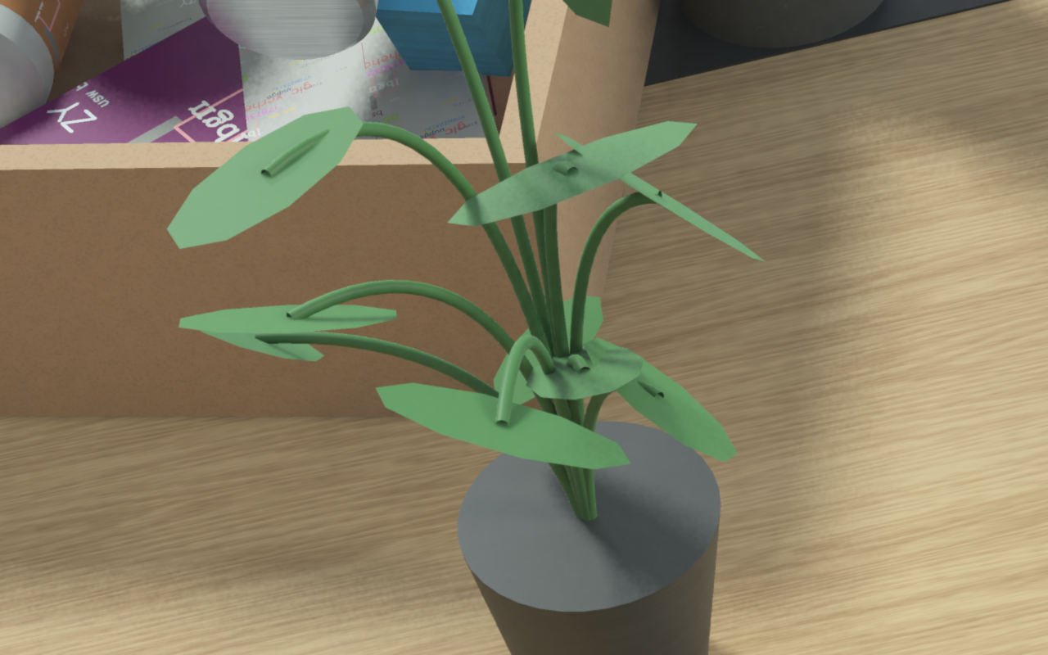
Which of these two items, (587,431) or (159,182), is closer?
(587,431)

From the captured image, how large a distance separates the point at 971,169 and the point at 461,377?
32.7 centimetres

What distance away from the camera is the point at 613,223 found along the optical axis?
1.342 metres

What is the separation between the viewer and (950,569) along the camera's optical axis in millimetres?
1192

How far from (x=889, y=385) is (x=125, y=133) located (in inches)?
12.50

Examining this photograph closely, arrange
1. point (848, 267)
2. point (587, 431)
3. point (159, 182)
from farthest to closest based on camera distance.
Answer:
point (848, 267) → point (159, 182) → point (587, 431)

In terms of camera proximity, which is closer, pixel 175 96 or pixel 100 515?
pixel 100 515

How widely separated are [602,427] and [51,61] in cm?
35.1

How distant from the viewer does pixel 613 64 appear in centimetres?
134.3

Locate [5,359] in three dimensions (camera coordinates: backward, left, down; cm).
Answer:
(-129.6, 19.1, 1.2)

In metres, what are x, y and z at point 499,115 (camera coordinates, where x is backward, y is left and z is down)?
(-1.403, 0.010, -0.085)

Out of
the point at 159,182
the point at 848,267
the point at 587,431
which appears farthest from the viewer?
the point at 848,267

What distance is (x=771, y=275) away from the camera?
131.5cm

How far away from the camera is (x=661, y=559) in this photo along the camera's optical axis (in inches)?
43.63

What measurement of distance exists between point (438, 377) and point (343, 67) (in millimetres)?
155

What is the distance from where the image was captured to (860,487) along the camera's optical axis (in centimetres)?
122.7

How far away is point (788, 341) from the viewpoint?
1288mm

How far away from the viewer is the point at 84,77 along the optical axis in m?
1.461

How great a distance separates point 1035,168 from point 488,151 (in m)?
0.249

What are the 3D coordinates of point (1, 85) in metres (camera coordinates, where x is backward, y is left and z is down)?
(-1.373, 0.204, -0.094)

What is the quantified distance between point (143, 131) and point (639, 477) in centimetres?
31.7

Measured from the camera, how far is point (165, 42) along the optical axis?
1.403 m
